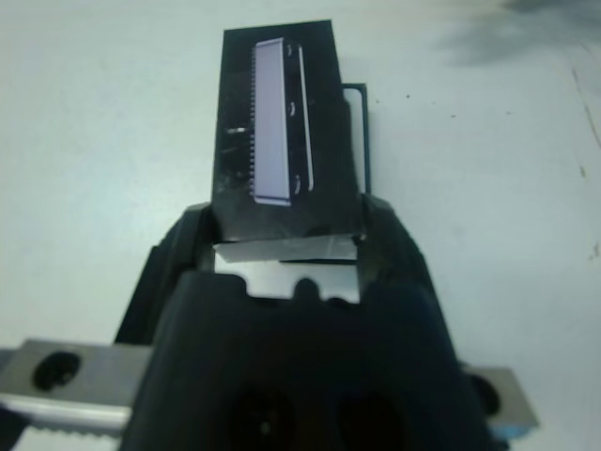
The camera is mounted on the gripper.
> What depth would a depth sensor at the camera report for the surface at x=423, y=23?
20 cm
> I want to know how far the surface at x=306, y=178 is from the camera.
10 cm
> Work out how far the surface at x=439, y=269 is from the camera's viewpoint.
16 cm
